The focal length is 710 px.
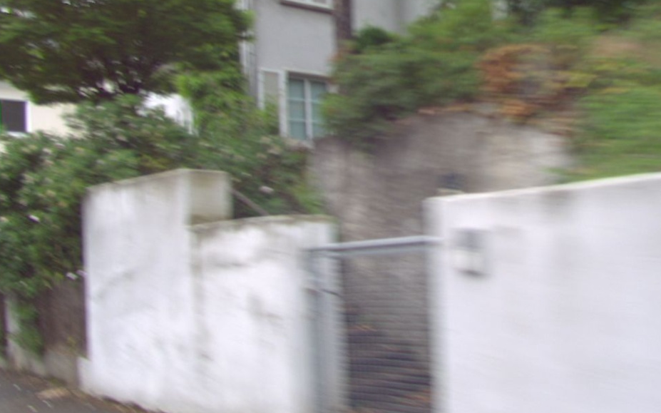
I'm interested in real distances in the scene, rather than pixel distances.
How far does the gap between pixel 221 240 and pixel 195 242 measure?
14.0 inches

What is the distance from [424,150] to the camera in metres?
6.34

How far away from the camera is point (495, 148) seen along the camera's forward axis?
5.79 meters

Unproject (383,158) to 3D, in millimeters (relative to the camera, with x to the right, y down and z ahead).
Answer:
(507, -432, 6664)

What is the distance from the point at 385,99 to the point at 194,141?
9.50ft

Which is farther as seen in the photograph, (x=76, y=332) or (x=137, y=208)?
(x=76, y=332)

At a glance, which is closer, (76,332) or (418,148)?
(418,148)

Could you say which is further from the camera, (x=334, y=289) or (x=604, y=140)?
(x=334, y=289)

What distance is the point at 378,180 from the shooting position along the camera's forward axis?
6654mm

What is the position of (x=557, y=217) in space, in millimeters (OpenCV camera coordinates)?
(1119, 48, 3404)

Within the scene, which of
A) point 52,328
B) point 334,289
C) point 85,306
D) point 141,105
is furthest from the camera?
point 141,105

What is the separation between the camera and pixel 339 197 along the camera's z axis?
7065mm

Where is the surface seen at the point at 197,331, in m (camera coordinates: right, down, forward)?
(-1.01, 0.94, 5.61)

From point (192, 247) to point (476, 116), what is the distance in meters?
2.54

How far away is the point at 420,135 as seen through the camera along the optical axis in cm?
637

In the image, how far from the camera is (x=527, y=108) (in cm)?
552

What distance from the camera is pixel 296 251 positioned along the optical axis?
4.96 meters

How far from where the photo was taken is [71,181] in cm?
724

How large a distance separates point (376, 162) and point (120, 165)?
2.61 meters

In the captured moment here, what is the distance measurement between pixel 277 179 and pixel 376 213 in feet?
10.9

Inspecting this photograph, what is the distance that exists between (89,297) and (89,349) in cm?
48

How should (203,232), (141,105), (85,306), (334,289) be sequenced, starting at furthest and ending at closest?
(141,105) > (85,306) > (203,232) > (334,289)

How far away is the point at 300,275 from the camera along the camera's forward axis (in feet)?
16.2
